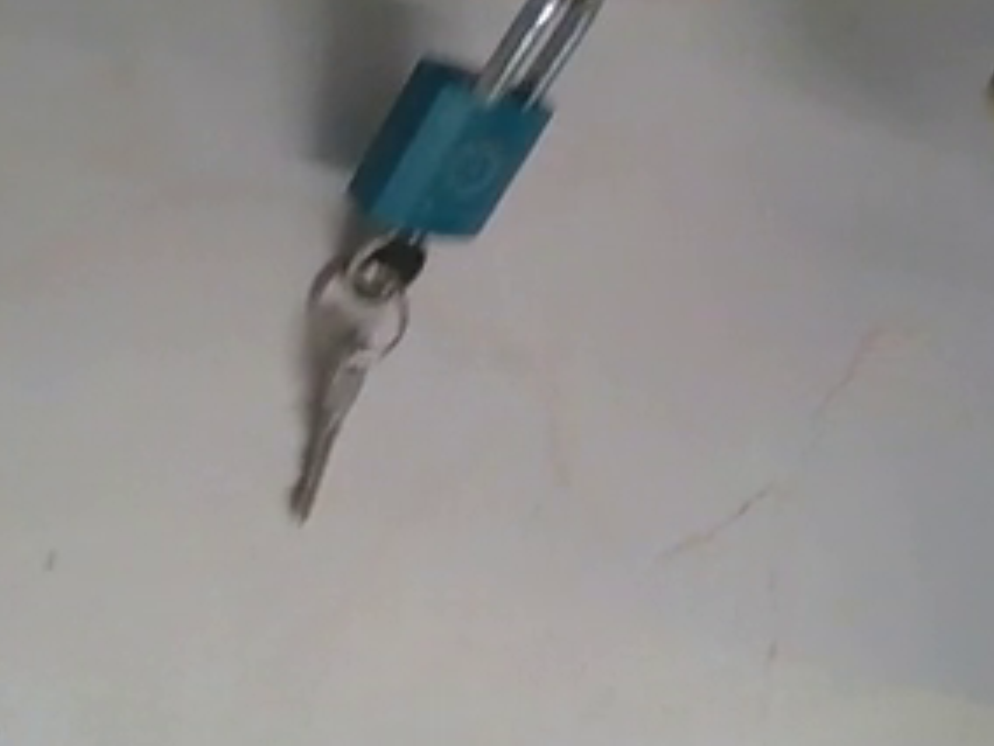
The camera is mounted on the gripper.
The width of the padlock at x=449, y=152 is 2.2 centimeters.
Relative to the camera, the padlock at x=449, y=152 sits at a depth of 19.9 centimeters.
